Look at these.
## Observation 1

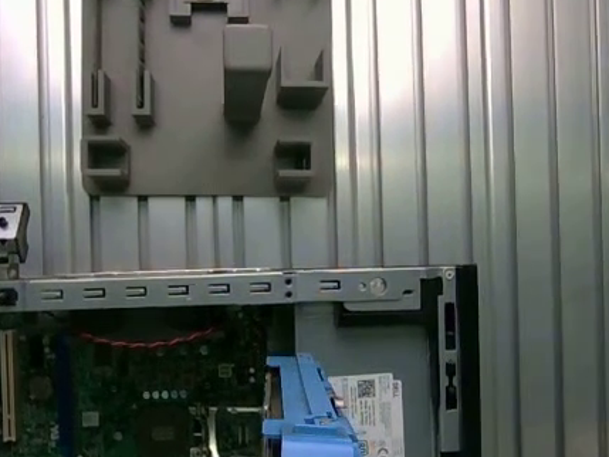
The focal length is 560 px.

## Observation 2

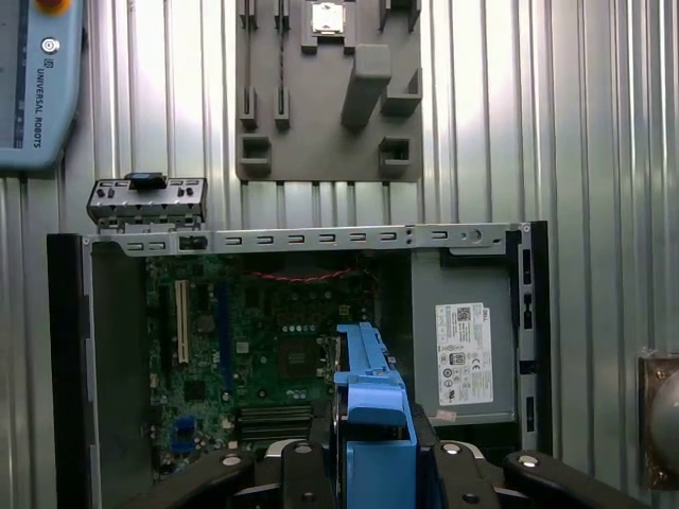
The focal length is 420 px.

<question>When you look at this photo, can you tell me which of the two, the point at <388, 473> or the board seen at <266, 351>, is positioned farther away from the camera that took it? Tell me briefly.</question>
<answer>The board seen at <266, 351> is farther.</answer>
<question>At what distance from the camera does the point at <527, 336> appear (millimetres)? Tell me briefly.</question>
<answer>It's 314 mm away.</answer>
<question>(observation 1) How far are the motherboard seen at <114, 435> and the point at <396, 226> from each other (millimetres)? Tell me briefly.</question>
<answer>290 mm</answer>
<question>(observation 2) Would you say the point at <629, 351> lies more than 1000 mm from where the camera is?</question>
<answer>no</answer>
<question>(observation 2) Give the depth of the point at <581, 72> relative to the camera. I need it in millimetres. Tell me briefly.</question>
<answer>I'd estimate 490 mm.</answer>
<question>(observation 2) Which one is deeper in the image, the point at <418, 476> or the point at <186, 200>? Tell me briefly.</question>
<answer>The point at <186, 200> is farther.</answer>
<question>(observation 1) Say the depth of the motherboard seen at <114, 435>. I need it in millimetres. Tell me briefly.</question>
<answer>Estimated at 429 mm.</answer>
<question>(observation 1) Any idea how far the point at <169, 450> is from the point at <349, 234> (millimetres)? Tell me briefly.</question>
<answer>Straight line: 231 mm.</answer>
